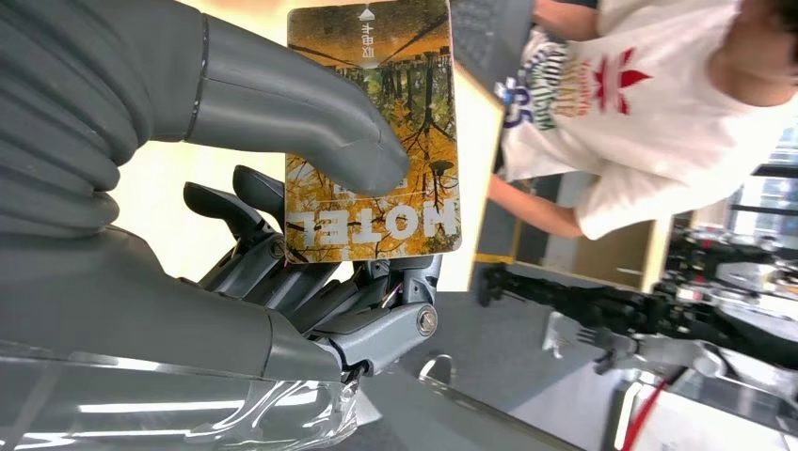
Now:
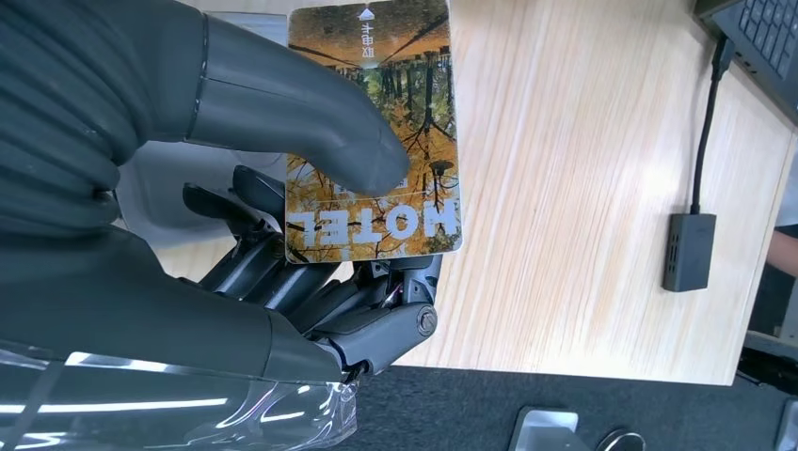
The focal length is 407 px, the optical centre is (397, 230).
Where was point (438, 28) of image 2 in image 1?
moved
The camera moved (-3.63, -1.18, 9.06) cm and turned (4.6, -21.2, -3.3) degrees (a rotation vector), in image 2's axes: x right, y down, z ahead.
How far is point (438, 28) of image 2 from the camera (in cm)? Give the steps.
In image 1: it moved, so can't triangulate
Estimated depth ≈ 11.9 cm
